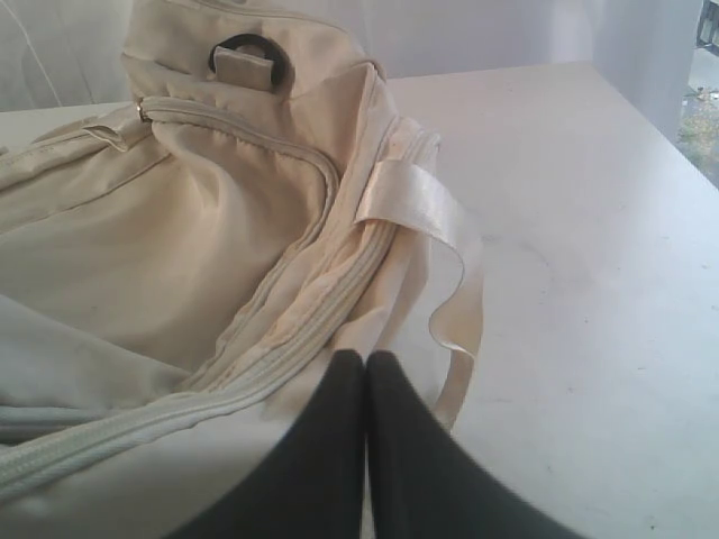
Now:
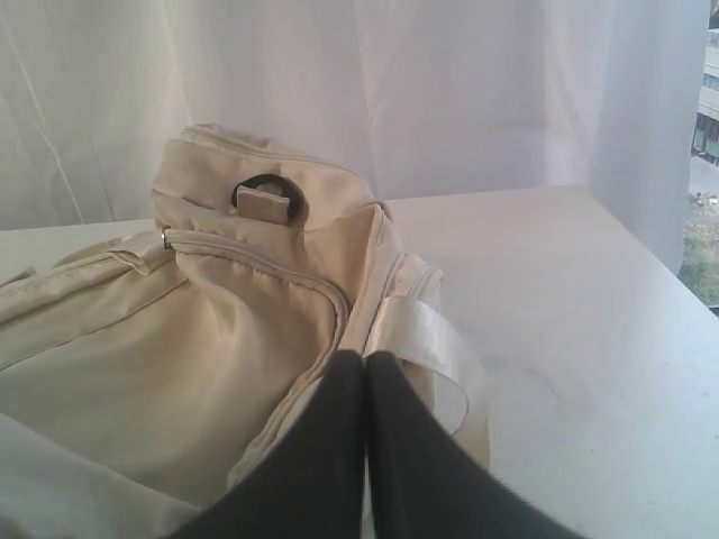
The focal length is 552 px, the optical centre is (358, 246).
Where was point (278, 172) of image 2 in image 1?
[259, 31]
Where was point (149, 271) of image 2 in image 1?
[128, 147]
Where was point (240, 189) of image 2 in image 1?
[218, 50]
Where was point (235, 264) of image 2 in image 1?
[216, 133]
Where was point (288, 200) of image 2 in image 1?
[271, 63]
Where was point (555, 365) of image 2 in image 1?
[551, 241]
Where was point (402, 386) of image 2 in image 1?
on the gripper
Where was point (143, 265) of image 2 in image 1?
[121, 141]
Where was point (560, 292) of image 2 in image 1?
[559, 171]
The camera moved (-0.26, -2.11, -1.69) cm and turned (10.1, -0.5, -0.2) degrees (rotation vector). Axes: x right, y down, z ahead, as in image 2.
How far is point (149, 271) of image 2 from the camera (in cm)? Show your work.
Same point in image 1: (128, 147)
Lens distortion: small
With the camera's turn undone = (128, 147) rotated by (-10.1, 0.5, 0.2) degrees = (137, 245)
Shift in y = 245 - 271 = -26 px
Pixels from centre = 245 - 246 = -1 px
Depth = (focal length * move down - pixels from centre * move ahead) / shift = (552 * (-2.11) - (-1) * (-1.69)) / (-26) = (-1164.72 - 1.69) / (-26) = -1166.41 / (-26) = 44.9 cm
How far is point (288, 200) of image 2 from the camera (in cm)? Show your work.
Same point in image 1: (271, 63)
Lens distortion: small
With the camera's turn undone = (271, 63) rotated by (-10.1, 0.5, 0.2) degrees = (280, 166)
Shift in y = 166 - 200 = -34 px
Pixels from centre = 166 - 246 = -80 px
Depth = (focal length * move down - pixels from centre * move ahead) / shift = (552 * (-2.11) - (-80) * (-1.69)) / (-34) = (-1164.72 - 135.2) / (-34) = -1299.92 / (-34) = 38.2 cm
